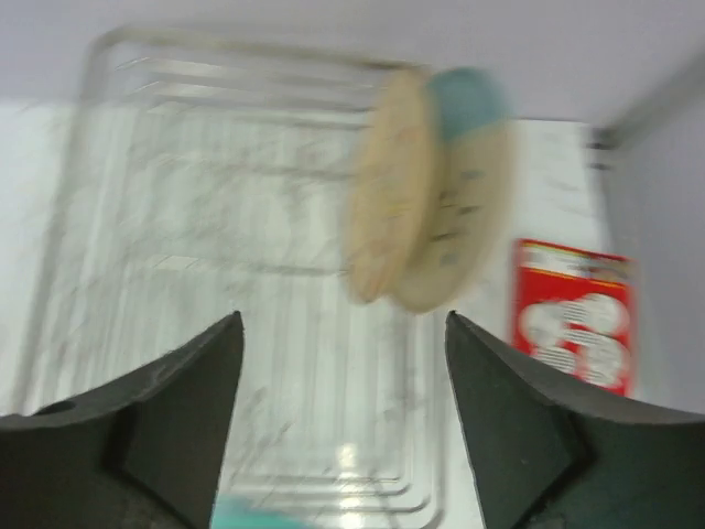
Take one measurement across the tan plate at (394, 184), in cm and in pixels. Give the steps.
True size ~ 18.9 cm
Edge pixels: (365, 301), (424, 72)
Apparent size = sqrt((424 - 365)**2 + (301 - 72)**2) = 236 px
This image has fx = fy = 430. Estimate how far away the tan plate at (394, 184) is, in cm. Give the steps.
Distance from the camera = focal length * true size / apparent size = 430 * 18.9 / 236 = 34.4 cm
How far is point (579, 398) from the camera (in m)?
0.077
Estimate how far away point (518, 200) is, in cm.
51.3
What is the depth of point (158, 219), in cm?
45.1
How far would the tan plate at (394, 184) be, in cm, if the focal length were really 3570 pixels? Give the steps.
Distance from the camera = focal length * true size / apparent size = 3570 * 18.9 / 236 = 285.9 cm
